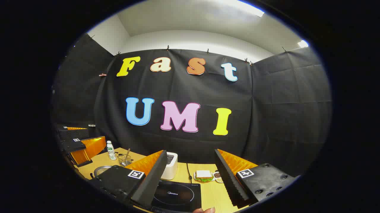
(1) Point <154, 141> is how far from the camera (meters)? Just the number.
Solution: 0.880
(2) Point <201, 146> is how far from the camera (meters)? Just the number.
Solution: 0.898
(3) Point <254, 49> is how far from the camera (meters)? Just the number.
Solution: 1.161
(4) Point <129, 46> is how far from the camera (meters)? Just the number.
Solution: 0.901
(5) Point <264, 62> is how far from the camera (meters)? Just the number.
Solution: 0.834
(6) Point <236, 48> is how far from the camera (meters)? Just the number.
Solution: 1.159
